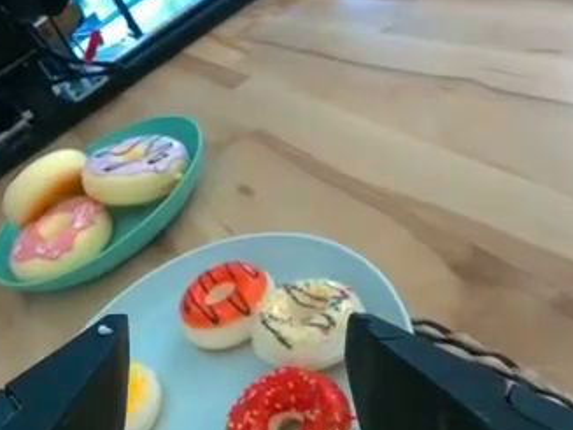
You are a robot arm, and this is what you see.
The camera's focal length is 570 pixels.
camera-to-spot at pixel (265, 106) distance: 48cm.
farther object (the spot at pixel (188, 83) | the spot at pixel (440, 62)): The spot at pixel (188, 83).
the spot at pixel (454, 236) distance from viewpoint: 28cm.
camera-nearest of the spot at pixel (438, 304) and the spot at pixel (314, 120): The spot at pixel (438, 304).
measured distance the spot at pixel (314, 120) to the spot at pixel (265, 106): 7cm.
point-to-point distance the spot at pixel (188, 83)–the spot at pixel (454, 236): 40cm.
